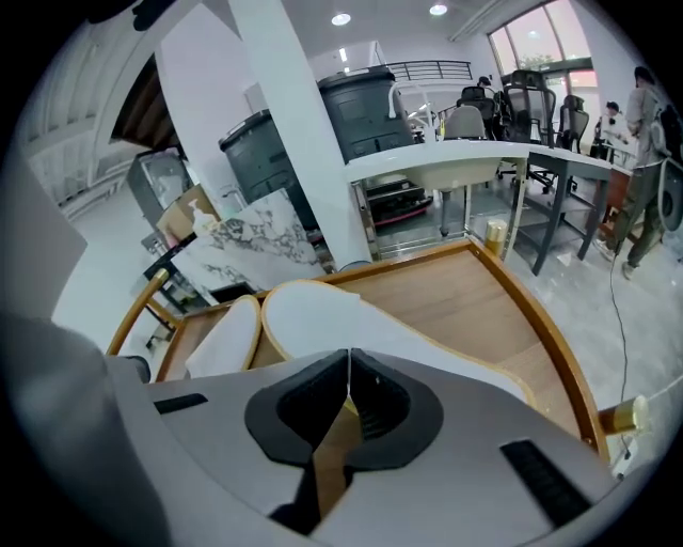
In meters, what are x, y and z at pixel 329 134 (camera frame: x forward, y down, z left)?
(0.574, -0.602, 0.091)

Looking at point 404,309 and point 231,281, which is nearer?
point 404,309

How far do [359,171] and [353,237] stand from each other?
0.447 metres

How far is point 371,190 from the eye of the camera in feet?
2.966

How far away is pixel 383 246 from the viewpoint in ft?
3.489

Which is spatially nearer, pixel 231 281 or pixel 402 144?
pixel 231 281

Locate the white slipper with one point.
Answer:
[352,322]

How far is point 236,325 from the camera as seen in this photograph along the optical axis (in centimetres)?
21.5

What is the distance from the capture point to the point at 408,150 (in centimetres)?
64.0

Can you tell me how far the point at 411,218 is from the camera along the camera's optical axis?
1.106m

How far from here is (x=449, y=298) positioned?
6.28 inches

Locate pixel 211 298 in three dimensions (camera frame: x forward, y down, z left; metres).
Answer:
(0.614, 0.124, 0.647)

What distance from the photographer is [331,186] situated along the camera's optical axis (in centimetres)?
71.2

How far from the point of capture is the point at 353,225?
835 millimetres

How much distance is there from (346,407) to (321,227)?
0.822 m

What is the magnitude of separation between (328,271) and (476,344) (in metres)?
0.979

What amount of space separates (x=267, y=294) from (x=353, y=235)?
684mm

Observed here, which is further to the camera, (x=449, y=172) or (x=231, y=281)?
(x=231, y=281)
